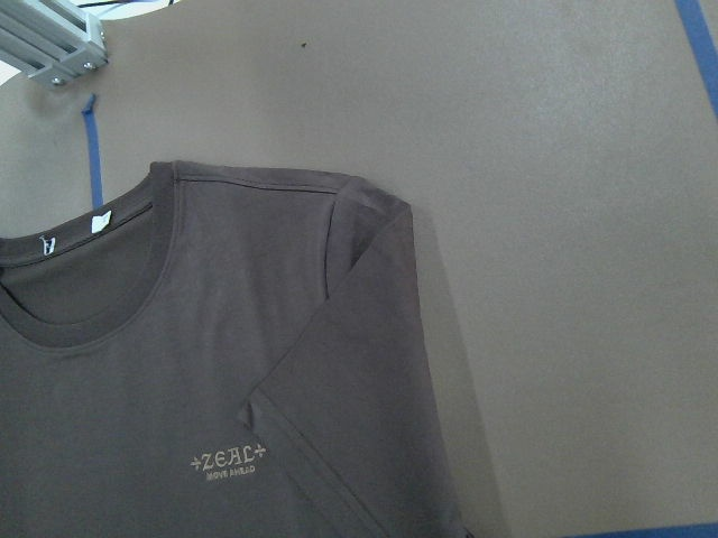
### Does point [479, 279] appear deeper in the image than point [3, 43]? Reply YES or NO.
NO

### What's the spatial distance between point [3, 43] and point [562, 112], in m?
Approx. 0.375 m

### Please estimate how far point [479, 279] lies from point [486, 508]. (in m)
Approx. 0.121 m

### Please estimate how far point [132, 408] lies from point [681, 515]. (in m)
Approx. 0.326 m

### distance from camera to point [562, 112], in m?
Approx. 0.287 m

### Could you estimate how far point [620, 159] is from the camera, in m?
Approx. 0.274 m

